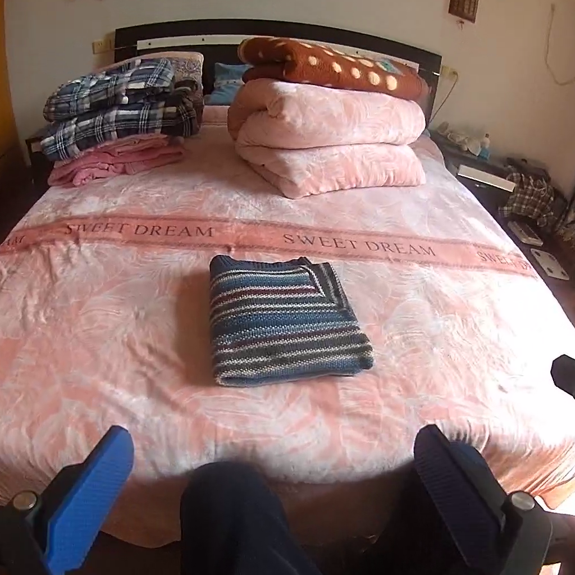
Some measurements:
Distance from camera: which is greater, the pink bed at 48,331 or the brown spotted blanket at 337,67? the brown spotted blanket
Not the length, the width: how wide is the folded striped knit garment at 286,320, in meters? 0.249 m
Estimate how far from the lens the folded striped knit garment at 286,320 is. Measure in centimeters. 56.3 cm
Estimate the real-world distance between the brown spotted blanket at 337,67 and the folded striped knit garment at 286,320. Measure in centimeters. 77.8 cm
